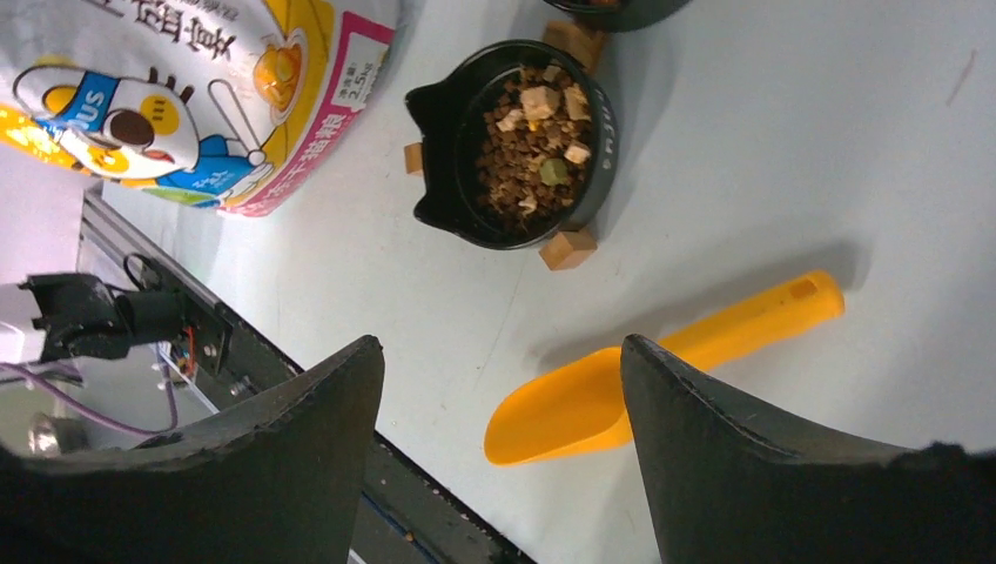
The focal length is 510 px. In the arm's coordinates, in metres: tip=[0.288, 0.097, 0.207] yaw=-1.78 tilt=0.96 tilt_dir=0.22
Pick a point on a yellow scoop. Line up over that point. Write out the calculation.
Yellow scoop: pixel (562, 417)
Where the gripper would land: (667, 298)
Offset right in the image: about -0.059 m
Offset up in the image: about -0.077 m
Image right, in the arm's axes = (cos(yaw), sin(yaw)) = (cos(-1.78), sin(-1.78)) = (-0.208, -0.978)
Image up, in the arm's axes = (-sin(yaw), cos(yaw)) = (0.978, -0.208)
Move = offset right * image right + offset up * image up = -0.059 * (-0.208, -0.978) + (-0.077) * (0.978, -0.208) = (-0.063, 0.074) m
Target = tip + move = (0.288, 0.097) + (-0.063, 0.074) = (0.225, 0.171) m
Length of the move = sqrt((-0.063)^2 + 0.074^2) = 0.097 m
Lined up to begin with (within 0.02 m)? 0.097 >= 0.02, so no
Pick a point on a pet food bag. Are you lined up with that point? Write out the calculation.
Pet food bag: pixel (192, 99)
Where the gripper would land: (667, 298)
Offset right in the image: about -0.252 m
Offset up in the image: about 0.126 m
Image right, in the arm's axes = (cos(yaw), sin(yaw)) = (cos(-1.78), sin(-1.78)) = (-0.208, -0.978)
Image up, in the arm's axes = (-sin(yaw), cos(yaw)) = (0.978, -0.208)
Move = offset right * image right + offset up * image up = -0.252 * (-0.208, -0.978) + 0.126 * (0.978, -0.208) = (0.176, 0.220) m
Target = tip + move = (0.288, 0.097) + (0.176, 0.220) = (0.464, 0.317) m
Length of the move = sqrt(0.176^2 + 0.220^2) = 0.282 m
Lined up (within 0.02 m)? 0.282 >= 0.02, so no
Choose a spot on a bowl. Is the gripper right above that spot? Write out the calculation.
Bowl: pixel (448, 105)
Where the gripper would land: (667, 298)
Offset right in the image: about -0.133 m
Offset up in the image: about 0.130 m
Image right, in the arm's axes = (cos(yaw), sin(yaw)) = (cos(-1.78), sin(-1.78)) = (-0.208, -0.978)
Image up, in the arm's axes = (-sin(yaw), cos(yaw)) = (0.978, -0.208)
Move = offset right * image right + offset up * image up = -0.133 * (-0.208, -0.978) + 0.130 * (0.978, -0.208) = (0.155, 0.103) m
Target = tip + move = (0.288, 0.097) + (0.155, 0.103) = (0.443, 0.200) m
Length of the move = sqrt(0.155^2 + 0.103^2) = 0.186 m
Lined up (within 0.02 m)? 0.186 >= 0.02, so no
